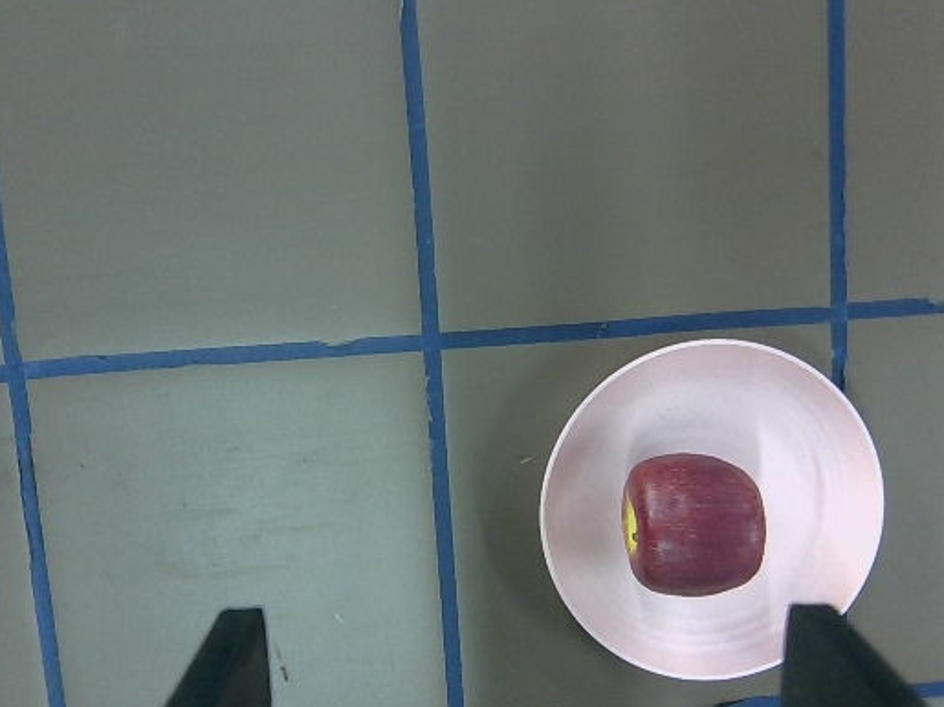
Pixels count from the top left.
Q: I'm curious, is the dark red apple near x=693, y=510 wider than 0.03 m? Reply YES or NO.
A: YES
Q: Using the wrist camera's axes, express the position of the dark red apple near x=693, y=510 relative to the bowl near x=743, y=403 as left/right, up/down and forward/back distances. (in m) Round it.
A: left: 0.05; down: 0.05; back: 0.06
